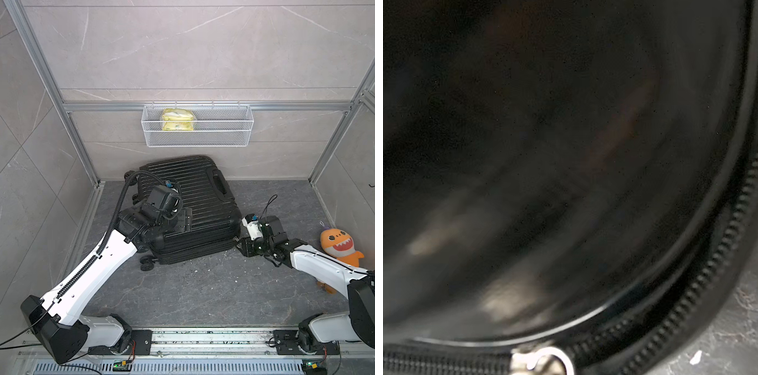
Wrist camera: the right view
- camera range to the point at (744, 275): 15.3 cm
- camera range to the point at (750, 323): 14.6 cm
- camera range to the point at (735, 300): 15.2 cm
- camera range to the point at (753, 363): 14.0 cm
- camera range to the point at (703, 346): 15.3 cm
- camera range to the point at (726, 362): 14.6 cm
